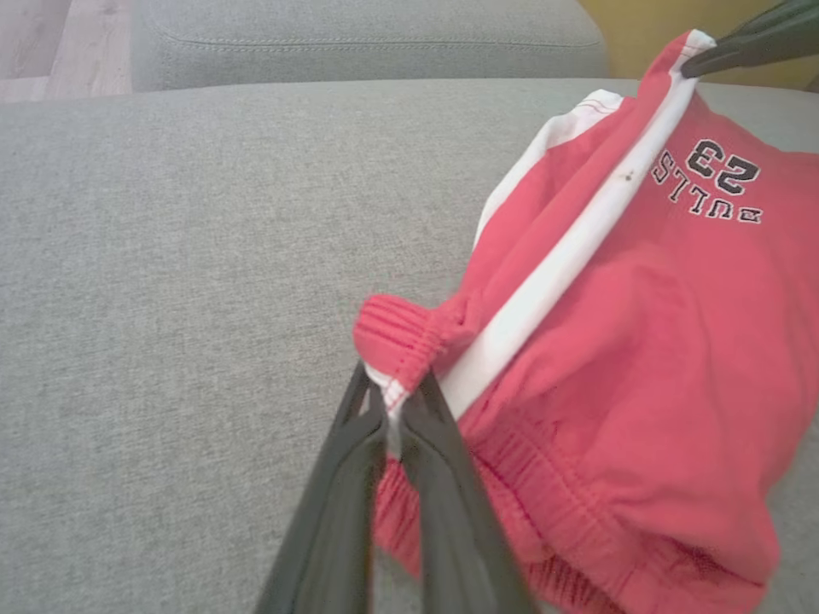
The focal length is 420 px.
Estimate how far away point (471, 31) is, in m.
0.438
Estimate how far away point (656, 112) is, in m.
0.200
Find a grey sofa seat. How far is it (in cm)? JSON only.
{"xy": [238, 41], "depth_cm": 37.6}
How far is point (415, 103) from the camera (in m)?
0.276
